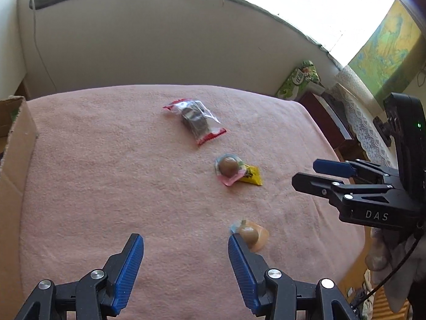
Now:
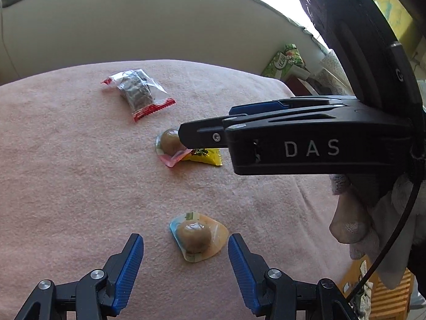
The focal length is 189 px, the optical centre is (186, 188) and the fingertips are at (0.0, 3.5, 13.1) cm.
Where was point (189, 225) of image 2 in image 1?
[244, 228]
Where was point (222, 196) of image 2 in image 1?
[262, 208]
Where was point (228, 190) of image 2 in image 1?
[266, 204]
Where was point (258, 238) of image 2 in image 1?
[285, 239]
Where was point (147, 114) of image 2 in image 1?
[206, 140]
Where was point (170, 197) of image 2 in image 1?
[228, 208]
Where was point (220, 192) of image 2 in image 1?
[261, 205]
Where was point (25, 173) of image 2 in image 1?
[107, 185]
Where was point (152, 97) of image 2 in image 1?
[210, 127]
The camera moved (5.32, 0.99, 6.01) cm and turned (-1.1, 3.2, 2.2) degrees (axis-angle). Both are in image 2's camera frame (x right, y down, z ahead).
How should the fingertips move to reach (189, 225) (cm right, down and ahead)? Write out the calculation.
Match in image 1: (244, 228)
Lens distortion: too large to triangulate
Depth by eye ≈ 14.4 cm
Right of the camera = (x - centre x) · depth / focal length = (189 - 186) · 14.4 / 189 = 0.2 cm
Down from the camera = (y - centre y) · depth / focal length = (225 - 188) · 14.4 / 189 = 2.8 cm
From the fingertips = (right, down, depth) - fingertips = (0.2, 2.8, 14.4) - (0.0, 3.5, 13.1) = (0.2, -0.7, 1.3) cm
Would the fingertips close on that exact spot? maybe
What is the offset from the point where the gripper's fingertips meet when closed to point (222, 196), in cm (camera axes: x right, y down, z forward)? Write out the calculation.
Match in image 1: (262, 208)
Lens distortion: too large to triangulate
Depth by eye ≈ 17.5 cm
Right of the camera = (x - centre x) · depth / focal length = (222 - 186) · 17.5 / 189 = 3.3 cm
Down from the camera = (y - centre y) · depth / focal length = (196 - 188) · 17.5 / 189 = 0.7 cm
From the fingertips = (right, down, depth) - fingertips = (3.3, 0.7, 17.5) - (0.0, 3.5, 13.1) = (3.3, -2.8, 4.4) cm
Would the fingertips close on that exact spot? no
